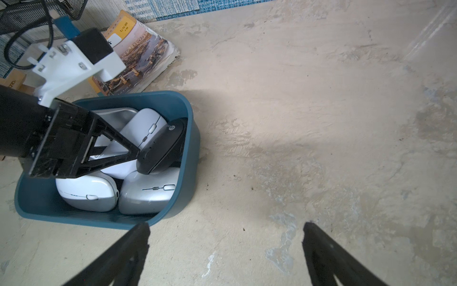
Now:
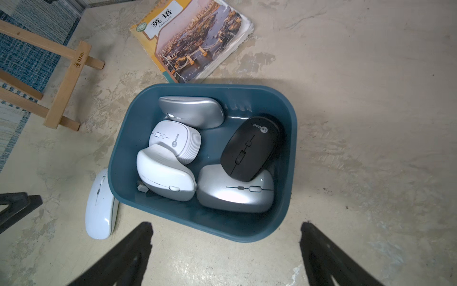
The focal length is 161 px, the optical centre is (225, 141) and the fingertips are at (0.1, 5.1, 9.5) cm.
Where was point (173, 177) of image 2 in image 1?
[91, 186]
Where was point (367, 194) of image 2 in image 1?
[267, 174]
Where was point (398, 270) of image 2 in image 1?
[293, 235]
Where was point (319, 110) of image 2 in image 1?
[230, 111]
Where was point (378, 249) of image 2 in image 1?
[277, 220]
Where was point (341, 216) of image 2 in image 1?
[248, 197]
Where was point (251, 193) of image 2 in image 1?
[165, 192]
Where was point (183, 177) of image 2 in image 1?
[102, 185]
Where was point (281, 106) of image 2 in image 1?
[184, 105]
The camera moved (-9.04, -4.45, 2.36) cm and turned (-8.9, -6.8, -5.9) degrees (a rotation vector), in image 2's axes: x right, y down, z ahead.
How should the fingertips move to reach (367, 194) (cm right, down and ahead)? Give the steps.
In image 1: (267, 174)
Lens distortion: small
Without the rotation = (267, 174) rotated by (8.9, 6.8, 5.9) degrees = (285, 154)
Disparity in x = 285 - 367 = -82 px
Pixels from centre = 285 - 225 = 60 px
Depth = (focal length * move right - pixels from centre * move ahead) / disparity = (161 * (-9.04) - 60 * 2.36) / (-82) = (-1455.44 - 141.6) / (-82) = -1597.04 / (-82) = 19.5 cm
Right of the camera ~ 17.2 cm
Down from the camera ~ 6.1 cm
From the fingertips = (right, down, depth) - fingertips = (17.2, 6.1, 19.5) - (0.1, 5.1, 9.5) = (17.1, 1.0, 10.0) cm
Would closing now pinch that exact spot? no
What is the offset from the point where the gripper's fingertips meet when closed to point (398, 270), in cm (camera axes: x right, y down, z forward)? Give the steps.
In image 1: (293, 235)
Lens distortion: small
Without the rotation = (293, 235) rotated by (8.9, 6.8, 5.9) degrees = (302, 215)
Disparity in x = 302 - 398 = -96 px
Pixels from centre = 302 - 225 = 77 px
Depth = (focal length * move right - pixels from centre * move ahead) / disparity = (161 * (-9.04) - 77 * 2.36) / (-96) = (-1455.44 - 181.72) / (-96) = -1637.16 / (-96) = 17.1 cm
Right of the camera ~ 18.5 cm
Down from the camera ~ 12.8 cm
From the fingertips = (right, down, depth) - fingertips = (18.5, 12.8, 17.1) - (0.1, 5.1, 9.5) = (18.4, 7.7, 7.6) cm
Would closing now pinch that exact spot? no
